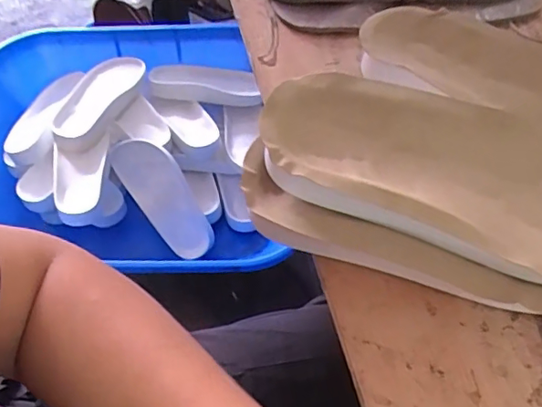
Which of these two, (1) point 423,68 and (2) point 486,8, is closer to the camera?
(1) point 423,68

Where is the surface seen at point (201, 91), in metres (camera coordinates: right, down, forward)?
(-0.135, -0.214, 1.006)

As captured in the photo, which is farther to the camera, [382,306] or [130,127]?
[130,127]

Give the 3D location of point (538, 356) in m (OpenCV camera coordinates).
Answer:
(0.170, 0.097, 0.332)

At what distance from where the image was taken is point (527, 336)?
0.338 m

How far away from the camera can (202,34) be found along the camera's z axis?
1.028 metres

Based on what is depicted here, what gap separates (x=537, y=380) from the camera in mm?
323

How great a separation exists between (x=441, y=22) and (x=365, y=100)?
0.140 meters

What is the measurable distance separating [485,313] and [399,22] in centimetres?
24.4

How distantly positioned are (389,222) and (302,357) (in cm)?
22.0

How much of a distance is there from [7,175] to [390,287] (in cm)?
80.6

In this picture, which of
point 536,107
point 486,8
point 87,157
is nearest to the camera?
point 536,107

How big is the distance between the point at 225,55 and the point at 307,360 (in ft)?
2.475

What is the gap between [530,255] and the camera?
309 mm

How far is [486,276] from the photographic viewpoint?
1.070 ft

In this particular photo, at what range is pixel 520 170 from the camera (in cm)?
34.2

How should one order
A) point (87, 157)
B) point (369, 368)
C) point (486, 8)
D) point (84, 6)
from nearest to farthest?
point (369, 368) < point (486, 8) < point (87, 157) < point (84, 6)

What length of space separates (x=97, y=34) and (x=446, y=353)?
0.931 meters

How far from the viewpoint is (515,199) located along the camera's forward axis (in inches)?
13.14

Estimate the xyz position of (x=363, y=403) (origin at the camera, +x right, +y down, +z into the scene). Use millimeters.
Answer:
(56, 122, 317)

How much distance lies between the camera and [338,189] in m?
0.311

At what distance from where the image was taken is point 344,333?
0.333 m
